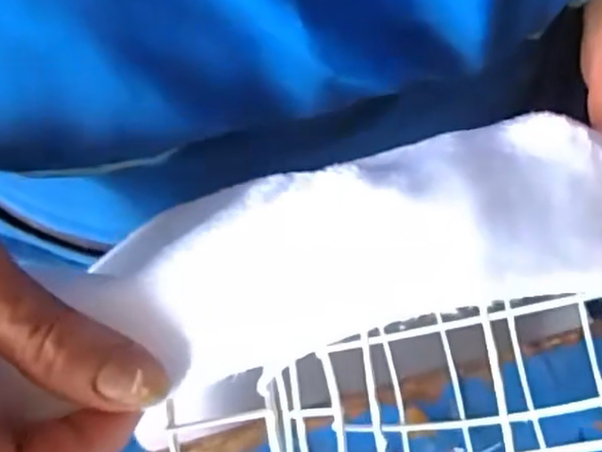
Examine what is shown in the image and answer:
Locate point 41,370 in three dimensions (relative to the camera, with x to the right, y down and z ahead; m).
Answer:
(-0.063, 0.035, 0.171)

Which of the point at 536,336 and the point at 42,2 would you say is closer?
the point at 42,2

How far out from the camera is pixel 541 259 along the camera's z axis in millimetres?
150

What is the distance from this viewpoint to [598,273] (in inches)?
5.79

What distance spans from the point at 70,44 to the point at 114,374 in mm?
84

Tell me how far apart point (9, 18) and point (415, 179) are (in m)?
0.106

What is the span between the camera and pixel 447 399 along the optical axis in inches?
10.82

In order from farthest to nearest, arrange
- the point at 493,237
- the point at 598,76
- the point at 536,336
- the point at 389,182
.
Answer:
the point at 536,336 → the point at 598,76 → the point at 389,182 → the point at 493,237

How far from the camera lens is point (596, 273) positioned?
0.147 m

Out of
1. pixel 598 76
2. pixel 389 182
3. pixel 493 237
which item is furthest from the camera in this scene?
pixel 598 76

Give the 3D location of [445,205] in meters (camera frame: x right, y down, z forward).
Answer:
(0.034, -0.005, 0.163)

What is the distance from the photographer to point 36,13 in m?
0.176

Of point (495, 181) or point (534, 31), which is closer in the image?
point (495, 181)

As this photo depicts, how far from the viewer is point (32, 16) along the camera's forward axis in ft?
0.578

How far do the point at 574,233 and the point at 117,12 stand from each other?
4.91 inches

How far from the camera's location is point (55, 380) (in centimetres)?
17.2

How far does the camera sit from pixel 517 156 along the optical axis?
0.173 metres

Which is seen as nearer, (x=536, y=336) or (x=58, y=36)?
(x=58, y=36)

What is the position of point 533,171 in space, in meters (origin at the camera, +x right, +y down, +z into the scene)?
(0.057, -0.013, 0.168)

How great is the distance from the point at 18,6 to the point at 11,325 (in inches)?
3.00

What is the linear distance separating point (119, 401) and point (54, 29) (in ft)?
0.309

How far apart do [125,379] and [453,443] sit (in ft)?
0.490

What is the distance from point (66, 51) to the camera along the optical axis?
0.600ft
